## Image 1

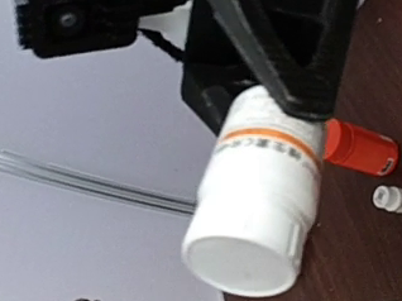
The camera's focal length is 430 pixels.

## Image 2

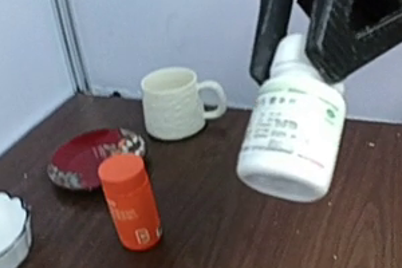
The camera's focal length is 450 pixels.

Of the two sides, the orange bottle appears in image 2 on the left.
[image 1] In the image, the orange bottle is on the right.
